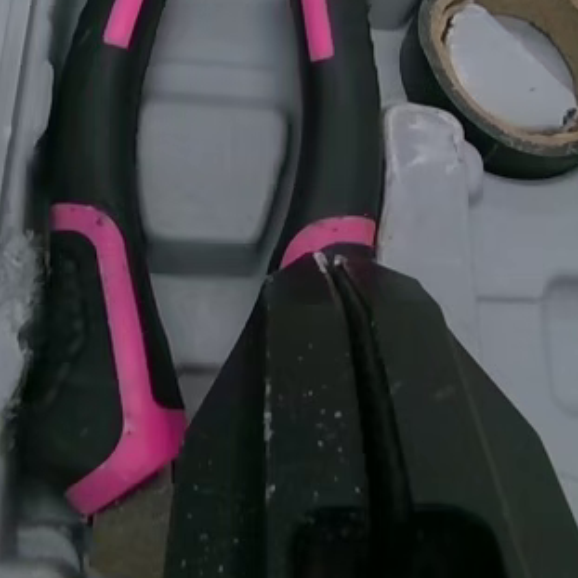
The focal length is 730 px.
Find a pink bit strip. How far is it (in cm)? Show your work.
Location: (153, 430)
Edge pixels: (112, 220), (127, 491)
Size in the image = √((127 − 112)² + (491 − 220)²) = 271 px
Real size ≈ 3.8 cm
Distance from the camera = focal length × real size ÷ size in the image = 730 × 3.8 ÷ 271 = 10.2 cm
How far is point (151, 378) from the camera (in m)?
0.101
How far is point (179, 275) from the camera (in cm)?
12.0
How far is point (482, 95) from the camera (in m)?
0.131
